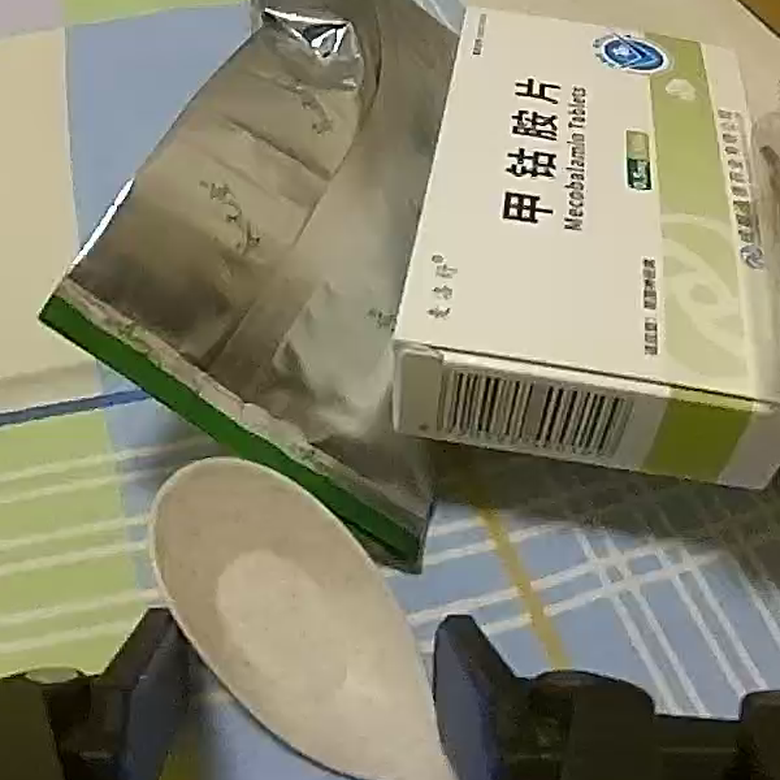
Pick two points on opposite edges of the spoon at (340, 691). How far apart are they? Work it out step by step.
True span ≈ 3.0 cm
Edges: (286, 746), (408, 624)
Span in pixels = √((408 - 286)² + (746 - 624)²) = 173 px
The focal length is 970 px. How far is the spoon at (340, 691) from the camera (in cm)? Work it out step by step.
Distance = focal length × true span / span in pixels = 970 × 3.0 / 173 = 16.8 cm
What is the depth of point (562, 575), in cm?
18.1
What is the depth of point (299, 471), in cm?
17.3
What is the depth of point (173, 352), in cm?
16.7
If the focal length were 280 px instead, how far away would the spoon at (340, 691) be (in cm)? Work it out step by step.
Distance = focal length × true span / span in pixels = 280 × 3.0 / 173 = 4.9 cm
